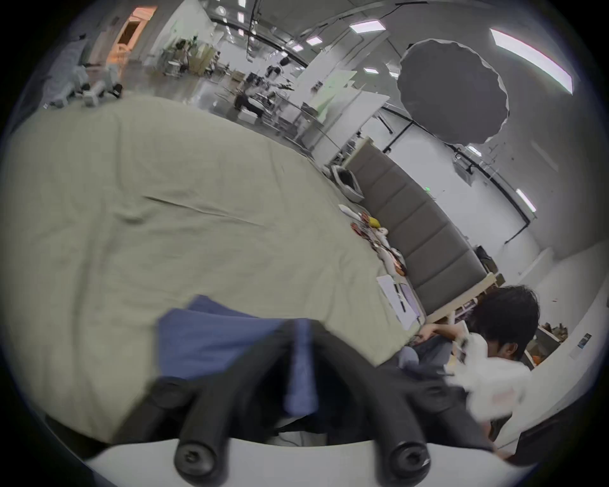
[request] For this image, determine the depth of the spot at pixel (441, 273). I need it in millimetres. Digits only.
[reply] 683
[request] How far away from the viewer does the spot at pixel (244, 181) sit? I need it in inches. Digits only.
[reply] 18.2
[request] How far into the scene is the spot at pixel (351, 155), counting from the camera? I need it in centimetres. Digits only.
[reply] 119.4
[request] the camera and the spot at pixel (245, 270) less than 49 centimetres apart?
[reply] Yes.
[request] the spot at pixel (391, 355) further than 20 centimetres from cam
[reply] Yes.
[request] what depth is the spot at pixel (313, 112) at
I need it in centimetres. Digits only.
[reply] 308.4
